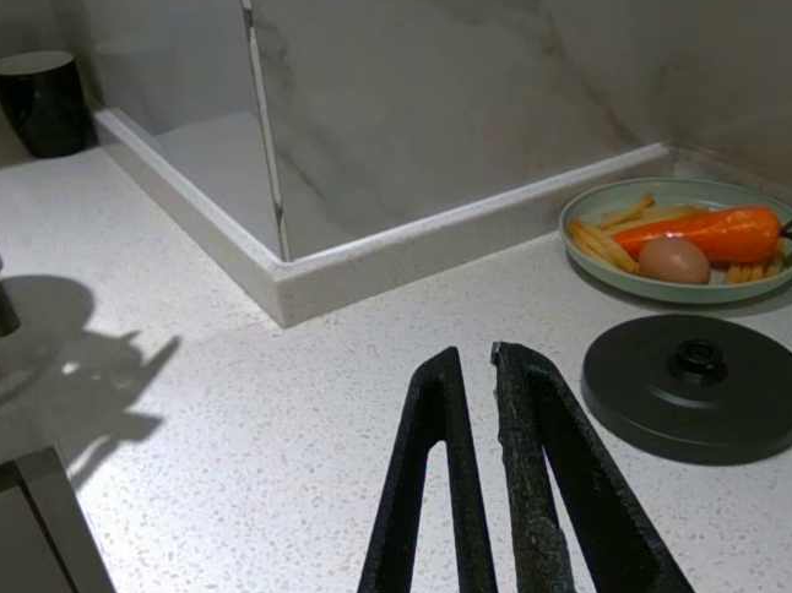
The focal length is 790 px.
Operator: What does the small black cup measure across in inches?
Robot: 3
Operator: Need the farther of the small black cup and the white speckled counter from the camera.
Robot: small black cup
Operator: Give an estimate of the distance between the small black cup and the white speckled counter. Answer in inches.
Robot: 24
